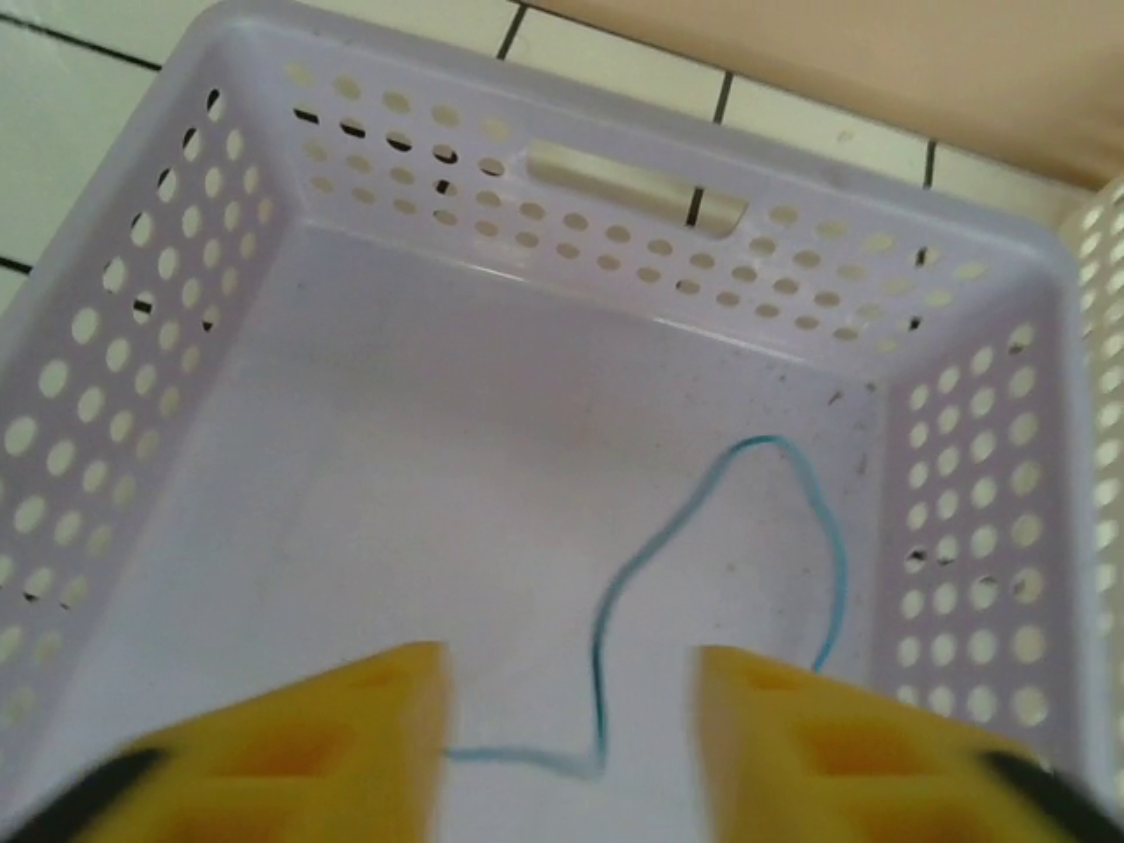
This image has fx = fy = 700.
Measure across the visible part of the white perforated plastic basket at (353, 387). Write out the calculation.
Actual span ≈ 19.3 cm
Opposite edges: (548, 78), (556, 745)
Apparent span = √((556 - 548)² + (745 - 78)²) = 667 px
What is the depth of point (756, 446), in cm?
24.8
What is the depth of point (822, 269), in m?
0.22
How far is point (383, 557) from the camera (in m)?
0.22
